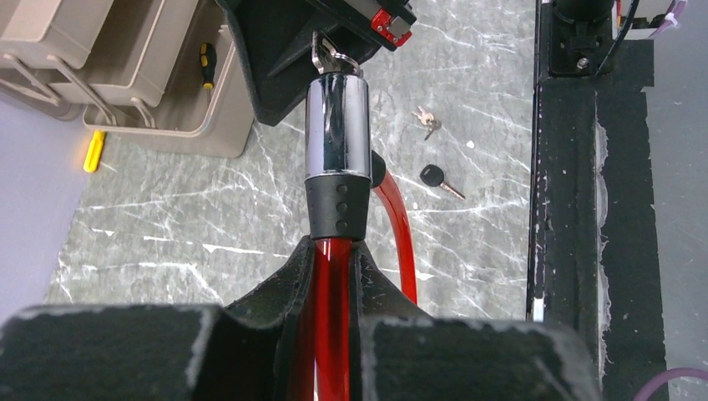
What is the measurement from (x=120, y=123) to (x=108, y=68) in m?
0.092

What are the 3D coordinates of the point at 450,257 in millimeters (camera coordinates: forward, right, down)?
(429, 116, 65)

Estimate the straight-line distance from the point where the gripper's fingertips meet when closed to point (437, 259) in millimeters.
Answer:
306

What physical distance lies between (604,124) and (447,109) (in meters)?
0.184

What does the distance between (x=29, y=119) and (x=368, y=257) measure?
67.0cm

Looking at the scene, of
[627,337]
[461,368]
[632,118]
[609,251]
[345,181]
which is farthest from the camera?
[632,118]

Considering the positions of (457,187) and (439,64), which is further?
(439,64)

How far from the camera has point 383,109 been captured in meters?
0.511

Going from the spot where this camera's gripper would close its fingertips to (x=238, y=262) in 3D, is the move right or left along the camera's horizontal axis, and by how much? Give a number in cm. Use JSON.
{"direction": "left", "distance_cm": 15.3}

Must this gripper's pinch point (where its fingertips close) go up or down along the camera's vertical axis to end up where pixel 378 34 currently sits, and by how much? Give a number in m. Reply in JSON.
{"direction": "up", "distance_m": 0.084}

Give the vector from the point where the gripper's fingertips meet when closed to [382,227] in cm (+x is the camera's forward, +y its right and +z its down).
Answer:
(31.1, 4.4, 1.4)

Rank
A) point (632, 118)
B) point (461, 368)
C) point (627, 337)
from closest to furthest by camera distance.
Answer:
1. point (461, 368)
2. point (627, 337)
3. point (632, 118)

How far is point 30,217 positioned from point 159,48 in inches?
14.20

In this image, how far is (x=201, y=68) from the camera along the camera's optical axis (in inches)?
23.44

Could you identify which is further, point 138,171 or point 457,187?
point 138,171

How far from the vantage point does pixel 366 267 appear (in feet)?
0.349

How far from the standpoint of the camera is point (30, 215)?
1.816ft

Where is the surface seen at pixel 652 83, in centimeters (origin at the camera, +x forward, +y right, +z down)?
(42.2, 35.4, -14.0)

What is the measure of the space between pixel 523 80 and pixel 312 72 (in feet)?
1.293

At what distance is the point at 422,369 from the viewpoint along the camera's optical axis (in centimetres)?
3.1

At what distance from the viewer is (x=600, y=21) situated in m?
0.446

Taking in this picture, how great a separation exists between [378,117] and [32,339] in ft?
1.637

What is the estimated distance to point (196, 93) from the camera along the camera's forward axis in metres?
0.605

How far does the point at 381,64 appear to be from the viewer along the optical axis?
20.98 inches

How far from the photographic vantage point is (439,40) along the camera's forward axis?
52.0cm

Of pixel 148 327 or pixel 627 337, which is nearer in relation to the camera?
pixel 148 327

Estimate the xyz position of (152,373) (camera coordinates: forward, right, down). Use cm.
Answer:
(3.1, -1.7, 1.5)
